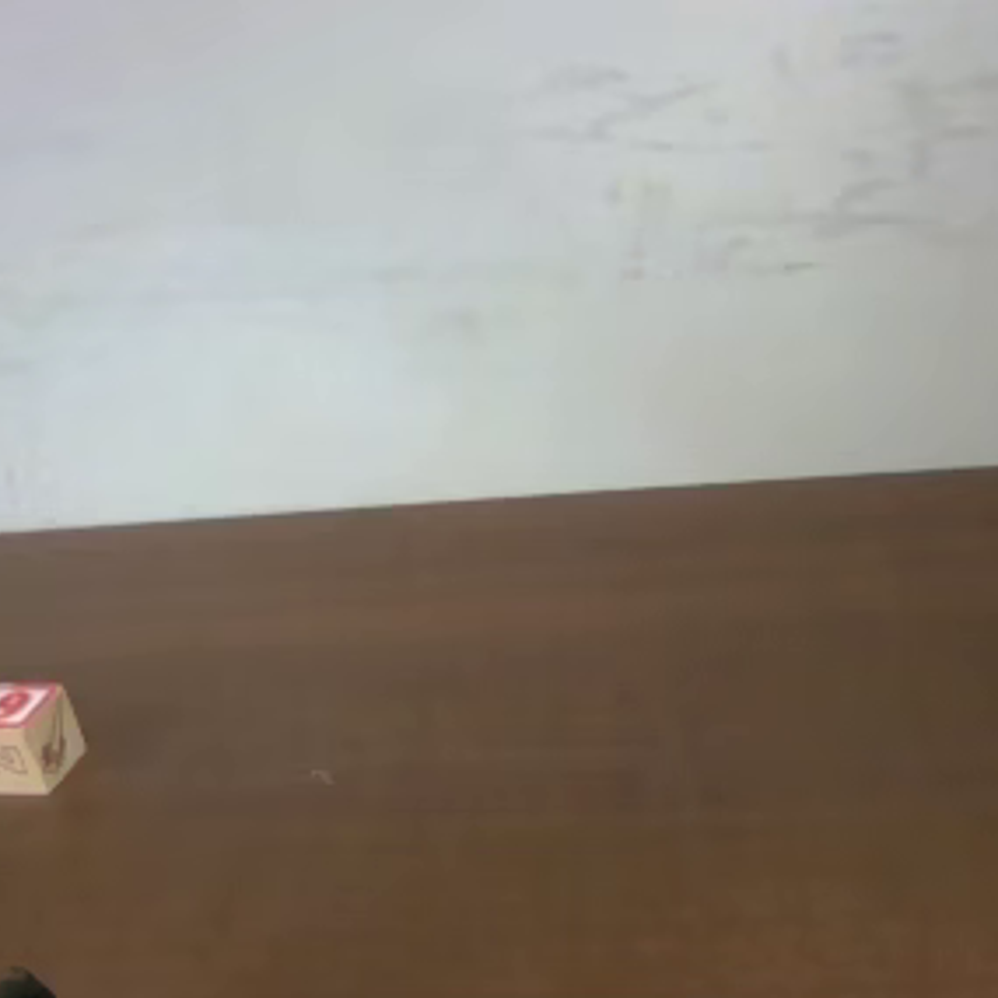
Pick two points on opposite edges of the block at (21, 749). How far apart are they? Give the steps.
Physical span ~ 4.1 cm
Edges: (21, 684), (21, 793)
Span in the image = 793 - 684 = 109 px
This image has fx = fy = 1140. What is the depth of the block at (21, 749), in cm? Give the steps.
Distance = focal length * physical span / span in the image = 1140 * 4.1 / 109 = 42.9 cm
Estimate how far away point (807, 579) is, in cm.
52.8
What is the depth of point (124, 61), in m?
0.524
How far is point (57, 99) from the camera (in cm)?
53.3
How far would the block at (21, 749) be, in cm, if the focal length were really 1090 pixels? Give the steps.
Distance = focal length * physical span / span in the image = 1090 * 4.1 / 109 = 41.0 cm
